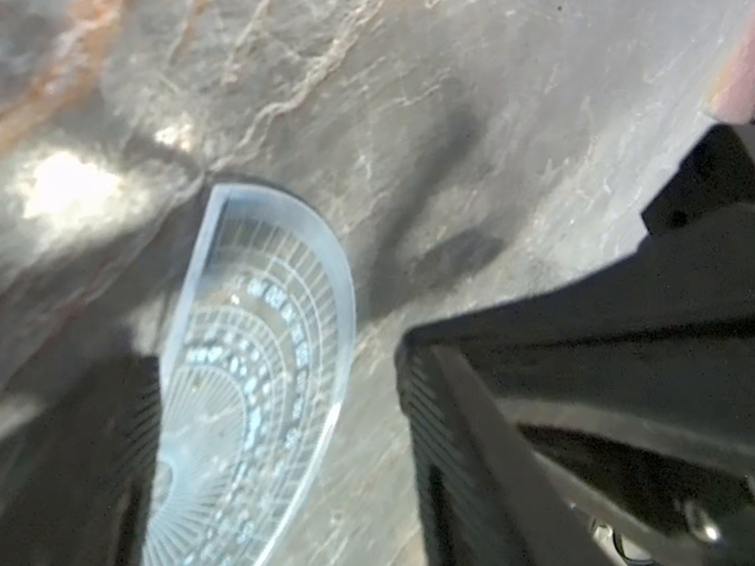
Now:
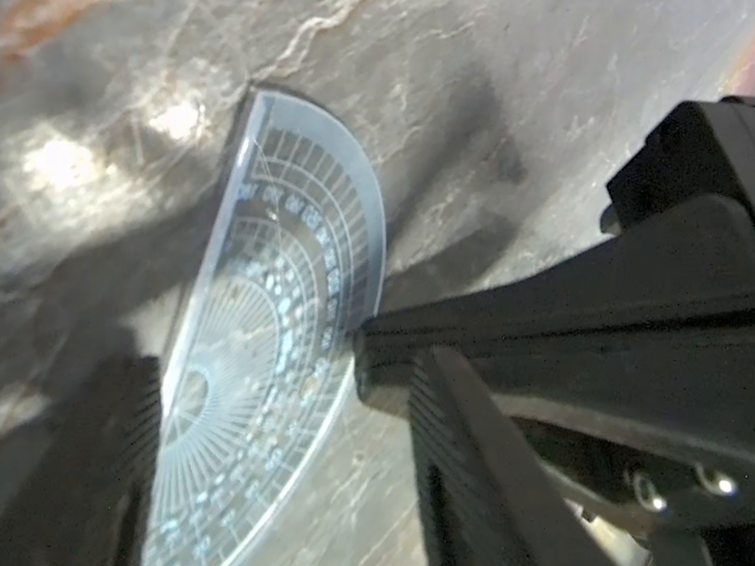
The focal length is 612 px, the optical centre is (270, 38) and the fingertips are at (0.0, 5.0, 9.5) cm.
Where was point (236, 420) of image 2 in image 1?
[204, 501]
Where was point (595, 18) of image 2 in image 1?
[565, 64]
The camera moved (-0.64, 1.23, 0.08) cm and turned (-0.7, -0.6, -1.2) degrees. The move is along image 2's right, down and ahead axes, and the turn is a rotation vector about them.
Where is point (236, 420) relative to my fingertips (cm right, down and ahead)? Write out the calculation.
Match in image 1: (204, 501)
Lens distortion: small
With the camera's turn undone = (204, 501) rotated by (0.7, 0.6, 1.2) degrees = (202, 487)
Shift in y = 487 - 420 = 67 px
Pixels from centre = 487 - 38 = 449 px
Depth = (focal length × move down - pixels from centre × move ahead) / shift = (612 × 1.23 - 449 × 0.08) / 67 = (752.76 - 35.92) / 67 = 716.84 / 67 = 10.7 cm
Right of the camera ≈ -0.6 cm
Down from the camera ≈ 6.3 cm
From the fingertips = (right, down, depth) - fingertips = (-0.6, 6.3, 10.7) - (0.0, 5.0, 9.5) = (-0.6, 1.3, 1.2) cm
Between the fingers? maybe
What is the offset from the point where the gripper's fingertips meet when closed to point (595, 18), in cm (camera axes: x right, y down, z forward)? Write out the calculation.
Match in image 1: (565, 64)
Lens distortion: small, but non-square pixels can throw off triangulation
Depth by eye ≈ 17.7 cm
Right of the camera = (x - centre x) × depth / focal length = (595 - 270) × 17.7 / 612 = 9.4 cm
Down from the camera = (y - centre y) × depth / focal length = (18 - 38) × 17.7 / 612 = -0.6 cm
From the fingertips = (right, down, depth) - fingertips = (9.4, -0.6, 17.7) - (0.0, 5.0, 9.5) = (9.4, -5.6, 8.2) cm
Between the fingers? no
